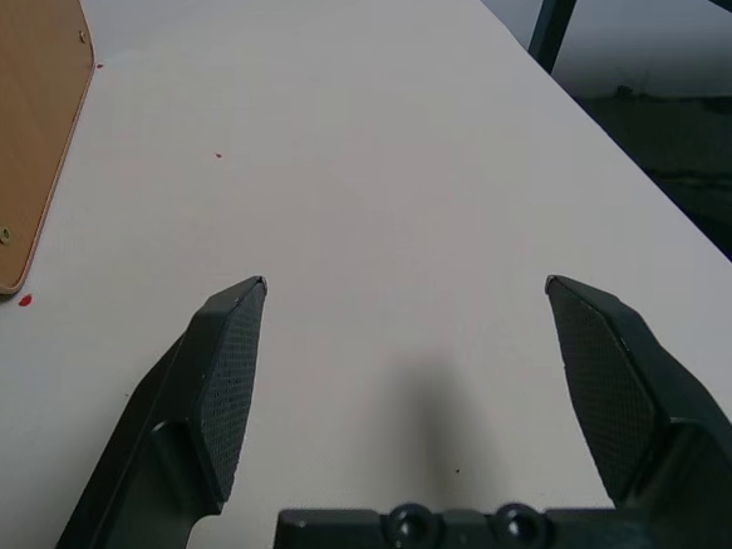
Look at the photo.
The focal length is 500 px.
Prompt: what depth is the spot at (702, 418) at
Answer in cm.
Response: 6.6 centimeters.

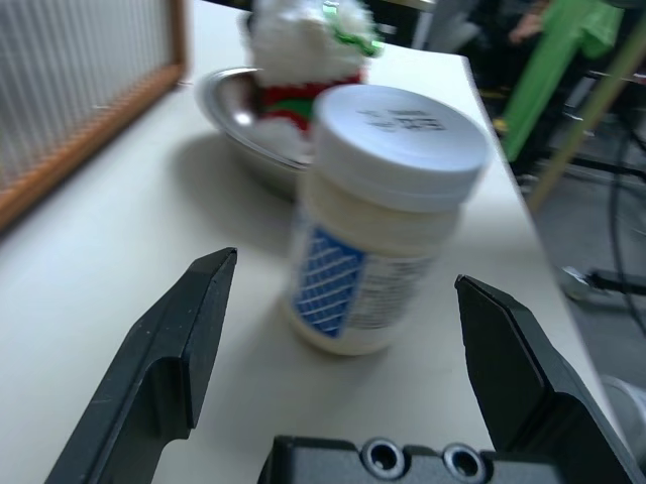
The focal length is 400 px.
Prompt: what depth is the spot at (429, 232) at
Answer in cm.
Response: 13.7 centimeters.

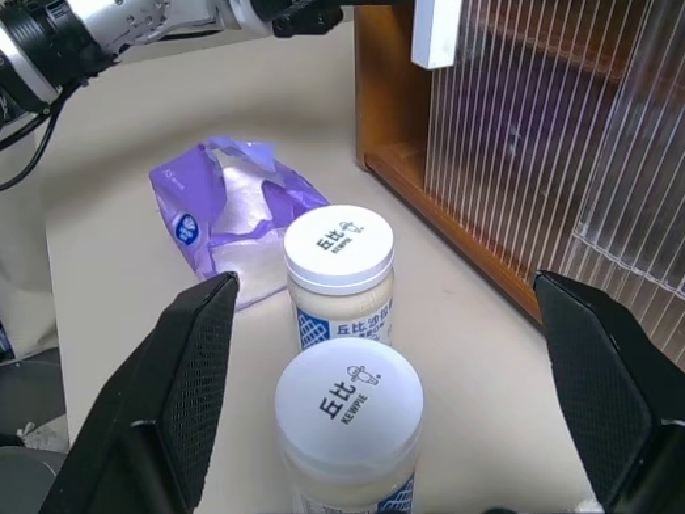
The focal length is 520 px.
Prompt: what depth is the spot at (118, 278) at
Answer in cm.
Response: 35.2 centimeters.

